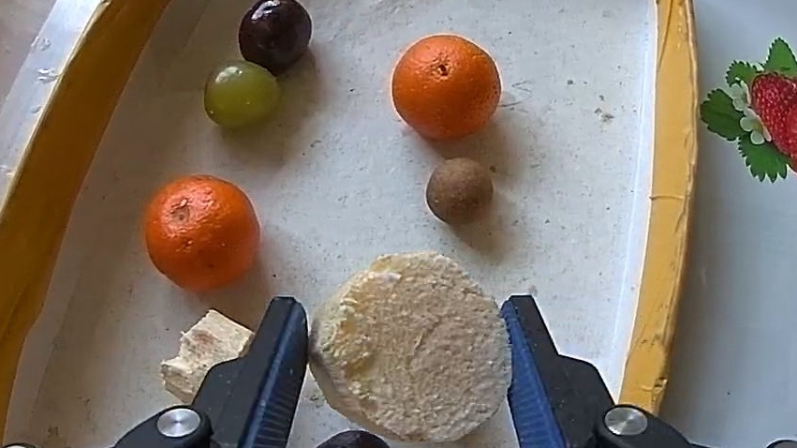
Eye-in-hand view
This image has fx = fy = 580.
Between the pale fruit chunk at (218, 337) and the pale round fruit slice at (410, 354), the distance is 7.1 centimetres.
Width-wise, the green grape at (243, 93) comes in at 2.6 centimetres.
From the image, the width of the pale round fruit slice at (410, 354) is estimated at 3.5 centimetres.
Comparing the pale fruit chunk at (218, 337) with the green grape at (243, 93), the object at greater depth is the green grape.
